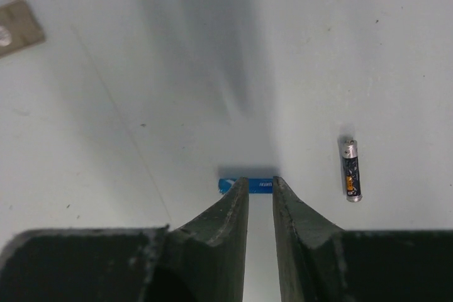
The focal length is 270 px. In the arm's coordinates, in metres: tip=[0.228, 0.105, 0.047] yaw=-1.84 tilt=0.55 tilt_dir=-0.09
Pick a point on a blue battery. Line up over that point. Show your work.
Blue battery: pixel (260, 185)
Going straight down, the gripper lands at: (266, 159)
Error right in the image ≈ -0.003 m
Error up in the image ≈ -0.016 m
Image right, in the arm's axes = (cos(yaw), sin(yaw)) = (cos(-1.84), sin(-1.84)) = (-0.266, -0.964)
Image up, in the arm's axes = (-sin(yaw), cos(yaw)) = (0.964, -0.266)
Move = error right × image right + error up × image up = -0.003 × (-0.266, -0.964) + (-0.016) × (0.964, -0.266) = (-0.015, 0.007) m
New position = tip + move = (0.228, 0.105) + (-0.015, 0.007) = (0.213, 0.112) m
Length of the move = √((-0.015)² + 0.007²) = 0.017 m
Lined up before the move (within 0.02 m)? 0.017 < 0.02, so yes
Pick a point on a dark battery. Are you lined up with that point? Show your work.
Dark battery: pixel (350, 165)
Going straight down, the gripper lands at: (266, 159)
Error right in the image ≈ 0.055 m
Error up in the image ≈ 0.002 m
Image right, in the arm's axes = (cos(yaw), sin(yaw)) = (cos(-1.84), sin(-1.84)) = (-0.266, -0.964)
Image up, in the arm's axes = (-sin(yaw), cos(yaw)) = (0.964, -0.266)
Move = error right × image right + error up × image up = 0.055 × (-0.266, -0.964) + 0.002 × (0.964, -0.266) = (-0.013, -0.054) m
New position = tip + move = (0.228, 0.105) + (-0.013, -0.054) = (0.215, 0.051) m
Length of the move = √((-0.013)² + (-0.054)²) = 0.056 m
Lined up (within 0.02 m)? 0.056 ≥ 0.02, so no
